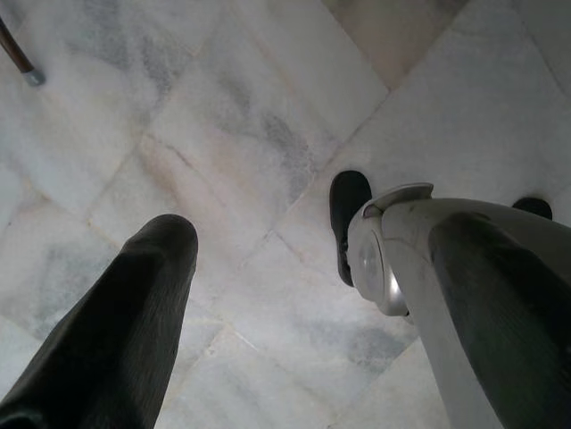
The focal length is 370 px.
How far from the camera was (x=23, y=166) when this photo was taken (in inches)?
24.25

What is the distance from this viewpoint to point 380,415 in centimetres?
63.9

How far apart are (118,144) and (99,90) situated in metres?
0.09

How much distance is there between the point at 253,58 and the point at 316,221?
10.83 inches

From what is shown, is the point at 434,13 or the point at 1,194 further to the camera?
the point at 1,194

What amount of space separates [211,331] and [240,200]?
0.776 ft

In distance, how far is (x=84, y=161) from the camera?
0.61 m

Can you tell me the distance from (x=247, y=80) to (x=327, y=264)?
322 millimetres

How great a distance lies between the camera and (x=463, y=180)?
1.885 feet

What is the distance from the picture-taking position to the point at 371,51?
0.56m

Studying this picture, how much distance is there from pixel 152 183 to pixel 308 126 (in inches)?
10.83

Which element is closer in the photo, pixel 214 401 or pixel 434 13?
pixel 434 13

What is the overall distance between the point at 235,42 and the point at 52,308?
56.3 centimetres

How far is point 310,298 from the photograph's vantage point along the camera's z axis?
0.62 metres

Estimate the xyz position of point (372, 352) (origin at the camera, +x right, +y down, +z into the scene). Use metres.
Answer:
(0.145, 0.238, 0.624)

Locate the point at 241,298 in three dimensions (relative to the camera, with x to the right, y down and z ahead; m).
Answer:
(-0.081, 0.144, 0.625)

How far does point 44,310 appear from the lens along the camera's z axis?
0.65 meters

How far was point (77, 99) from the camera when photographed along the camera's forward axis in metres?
0.59

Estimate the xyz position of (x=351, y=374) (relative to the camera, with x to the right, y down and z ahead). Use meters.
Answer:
(0.111, 0.280, 0.632)

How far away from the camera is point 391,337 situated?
0.62m

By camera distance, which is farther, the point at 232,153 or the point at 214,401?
the point at 214,401
